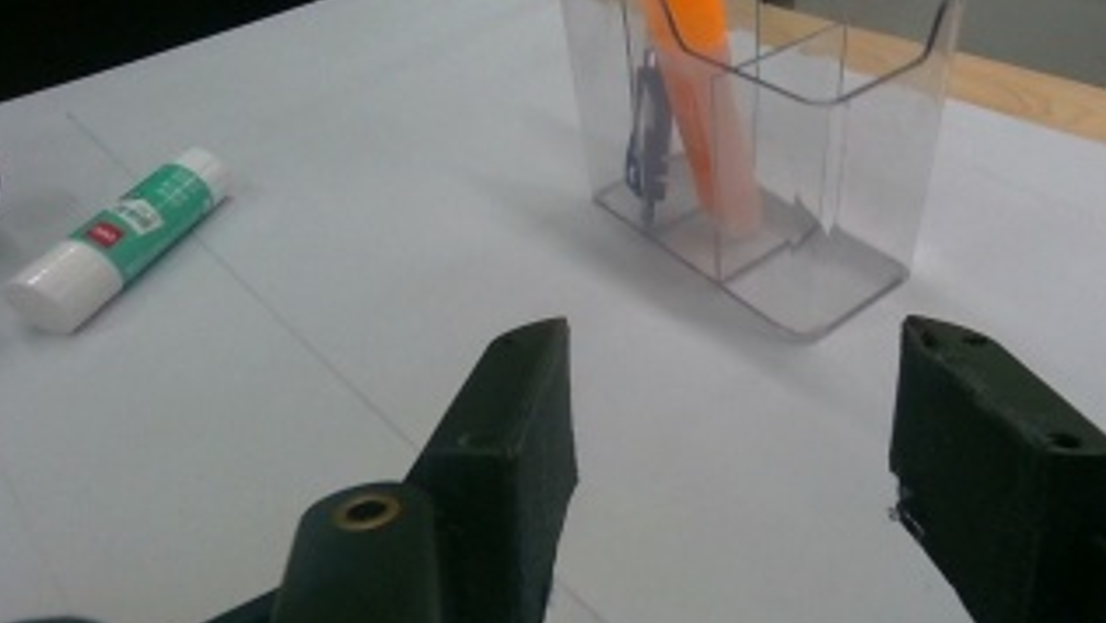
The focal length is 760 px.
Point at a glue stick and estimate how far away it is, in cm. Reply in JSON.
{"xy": [64, 288], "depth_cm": 27.1}
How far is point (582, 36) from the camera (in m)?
0.267
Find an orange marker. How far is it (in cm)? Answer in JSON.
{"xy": [715, 141], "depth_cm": 23.3}
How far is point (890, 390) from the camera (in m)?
0.235
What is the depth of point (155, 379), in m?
0.261
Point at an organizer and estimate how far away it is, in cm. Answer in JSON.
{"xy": [789, 218], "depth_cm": 22.5}
